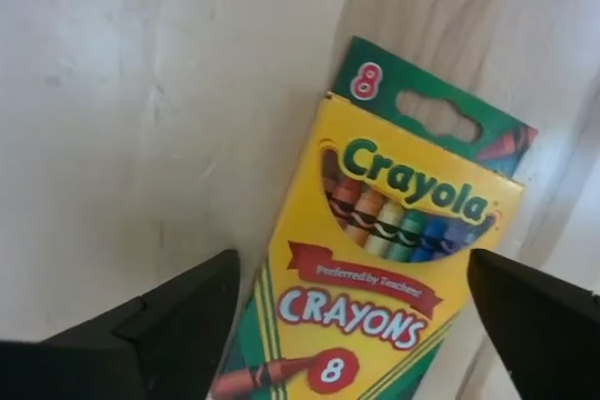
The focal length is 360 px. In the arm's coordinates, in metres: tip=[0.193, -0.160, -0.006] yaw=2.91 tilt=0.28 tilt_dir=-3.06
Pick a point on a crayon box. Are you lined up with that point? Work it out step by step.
Crayon box: pixel (397, 250)
Spot straight below the gripper: (360, 266)
Gap right in the image ≈ 0.010 m
Gap up in the image ≈ 0.004 m
Image right, in the arm's axes = (cos(yaw), sin(yaw)) = (cos(2.91), sin(2.91)) = (-0.973, 0.230)
Image up, in the arm's axes = (-sin(yaw), cos(yaw)) = (-0.230, -0.973)
Move = gap right × image right + gap up × image up = 0.010 × (-0.973, 0.230) + 0.004 × (-0.230, -0.973) = (-0.011, -0.002) m
Target = tip + move = (0.193, -0.160) + (-0.011, -0.002) = (0.182, -0.162) m
Length of the move = √((-0.011)² + (-0.002)²) = 0.011 m
Lined up (within 0.02 m)? 0.011 < 0.02, so yes
